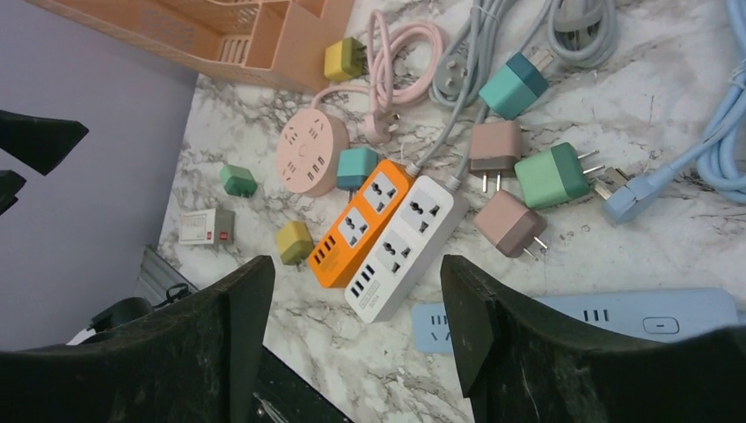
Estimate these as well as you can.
Nudge the brown adapter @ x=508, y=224 a little rightward in the picture: are the blue power strip and the brown adapter then further apart or closer together? -> Closer together.
If a card slides sideways across the lens and the blue power strip is still visible after the brown adapter is hidden, which side did the card come from, left or right? -> Left.
A curtain is raised over the photo from its bottom edge. Which of the blue power strip or the brown adapter gets covered first? -> The blue power strip.
